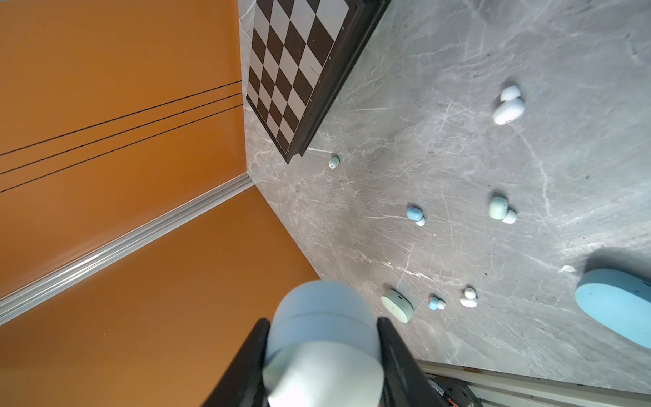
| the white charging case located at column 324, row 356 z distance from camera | 76 mm. |
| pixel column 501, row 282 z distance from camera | 283 mm. |
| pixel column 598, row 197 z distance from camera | 182 mm. |
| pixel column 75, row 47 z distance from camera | 353 mm. |
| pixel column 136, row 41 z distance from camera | 396 mm. |
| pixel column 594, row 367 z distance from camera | 250 mm. |
